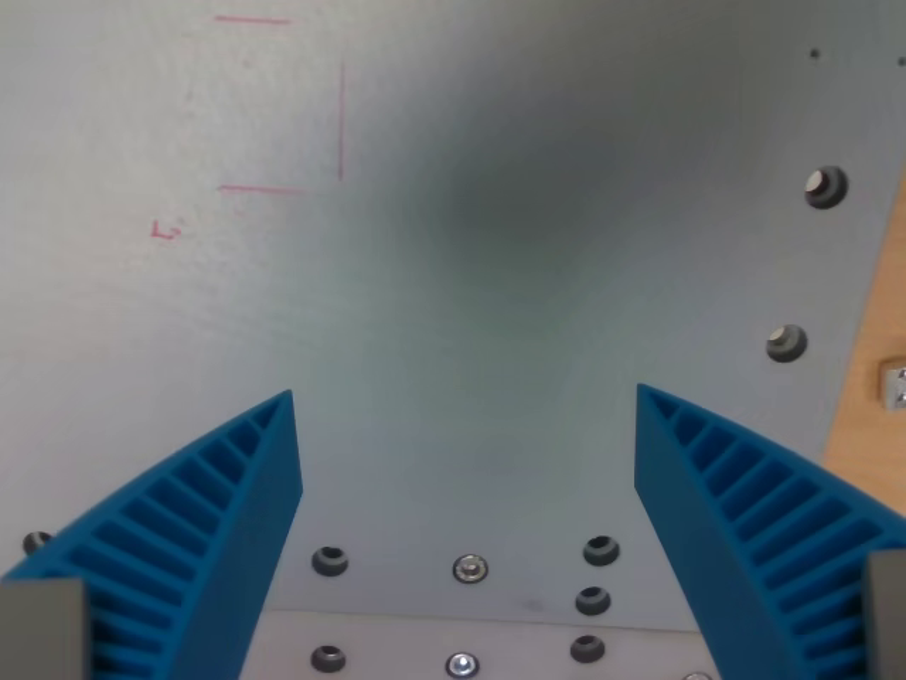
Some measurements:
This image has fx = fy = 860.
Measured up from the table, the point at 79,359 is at 0 millimetres.
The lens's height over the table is 358 millimetres.
